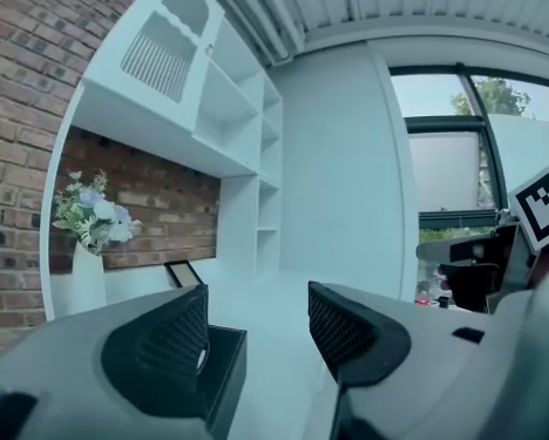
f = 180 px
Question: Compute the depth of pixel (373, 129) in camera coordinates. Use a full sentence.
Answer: Pixel (373, 129) lies at roughly 1104 millimeters from the camera.

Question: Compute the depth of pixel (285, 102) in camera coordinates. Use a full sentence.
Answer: Pixel (285, 102) lies at roughly 1363 millimeters from the camera.

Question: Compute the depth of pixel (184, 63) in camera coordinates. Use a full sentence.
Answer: Pixel (184, 63) lies at roughly 351 millimeters from the camera.

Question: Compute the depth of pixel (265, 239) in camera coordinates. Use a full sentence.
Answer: Pixel (265, 239) lies at roughly 1045 millimeters from the camera.

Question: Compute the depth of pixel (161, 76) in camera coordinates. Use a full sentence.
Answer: Pixel (161, 76) lies at roughly 300 millimeters from the camera.

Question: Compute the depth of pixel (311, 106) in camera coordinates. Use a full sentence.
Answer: Pixel (311, 106) lies at roughly 1277 millimeters from the camera.

